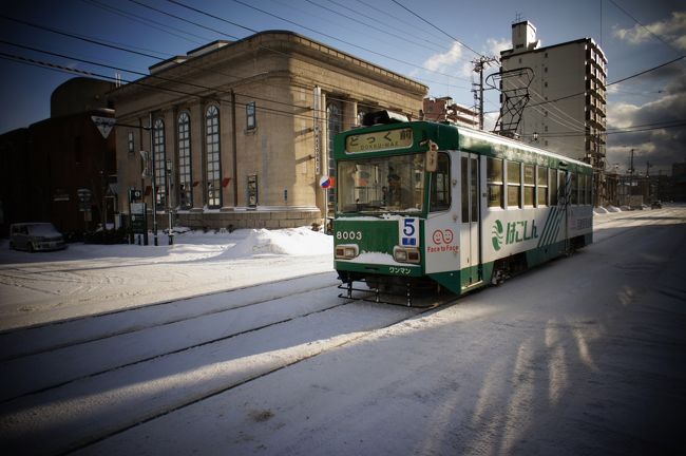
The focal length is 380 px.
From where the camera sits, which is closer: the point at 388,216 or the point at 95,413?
the point at 95,413

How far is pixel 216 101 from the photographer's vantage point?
29234mm

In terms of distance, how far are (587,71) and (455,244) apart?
74.5m

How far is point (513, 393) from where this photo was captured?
3.85m

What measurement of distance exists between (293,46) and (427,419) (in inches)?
1023

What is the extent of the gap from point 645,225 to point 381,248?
29293mm

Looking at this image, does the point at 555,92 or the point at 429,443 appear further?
the point at 555,92

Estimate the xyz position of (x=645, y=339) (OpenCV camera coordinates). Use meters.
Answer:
(4.20, 1.55, 5.25)

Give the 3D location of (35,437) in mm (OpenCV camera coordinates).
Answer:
(-2709, 1845, 3324)

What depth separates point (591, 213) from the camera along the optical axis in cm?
1539

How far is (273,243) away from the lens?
17.0m

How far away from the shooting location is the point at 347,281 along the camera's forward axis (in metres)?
7.82

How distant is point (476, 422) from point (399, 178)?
177 inches

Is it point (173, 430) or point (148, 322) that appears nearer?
point (173, 430)

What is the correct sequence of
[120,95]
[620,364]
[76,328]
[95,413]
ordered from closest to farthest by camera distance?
1. [95,413]
2. [620,364]
3. [76,328]
4. [120,95]

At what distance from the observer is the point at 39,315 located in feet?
25.0

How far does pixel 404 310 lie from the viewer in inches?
274

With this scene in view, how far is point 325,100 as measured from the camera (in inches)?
1090

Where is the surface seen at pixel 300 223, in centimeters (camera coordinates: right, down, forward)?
(-293, -33, 2586)

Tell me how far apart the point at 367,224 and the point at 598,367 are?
4.17m

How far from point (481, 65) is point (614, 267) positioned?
2682 cm

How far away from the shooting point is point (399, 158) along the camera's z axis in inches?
273

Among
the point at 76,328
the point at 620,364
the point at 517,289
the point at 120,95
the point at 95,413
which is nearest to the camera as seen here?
the point at 95,413
